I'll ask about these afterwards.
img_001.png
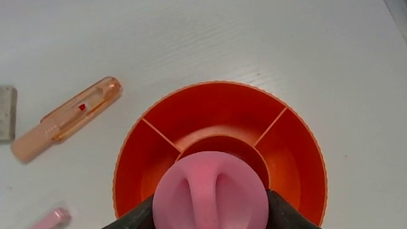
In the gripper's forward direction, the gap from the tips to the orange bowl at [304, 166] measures 0.08 m.
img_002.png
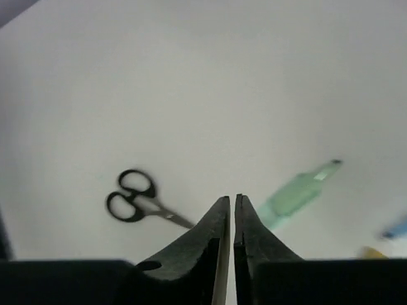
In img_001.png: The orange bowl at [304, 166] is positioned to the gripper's right.
